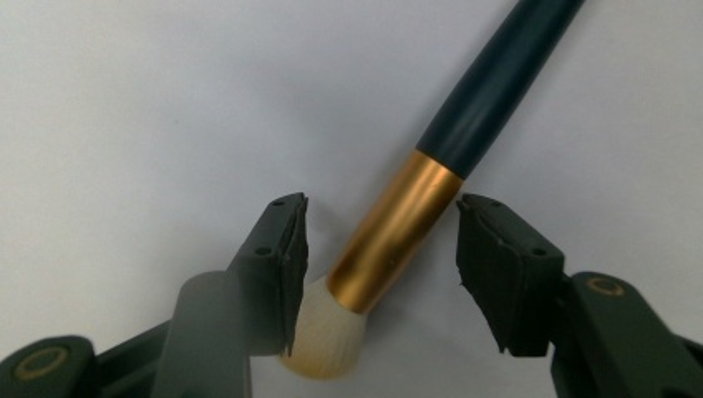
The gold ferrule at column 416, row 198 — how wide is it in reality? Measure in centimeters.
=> Roughly 1.6 cm.
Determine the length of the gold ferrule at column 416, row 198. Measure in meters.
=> Around 0.047 m long.
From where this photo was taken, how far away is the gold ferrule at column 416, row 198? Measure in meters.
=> Estimated at 0.097 m.
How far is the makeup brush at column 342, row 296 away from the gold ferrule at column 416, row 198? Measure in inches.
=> Close to 1.3 in.
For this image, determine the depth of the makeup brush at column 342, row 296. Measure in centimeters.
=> Somewhere near 10.1 cm.
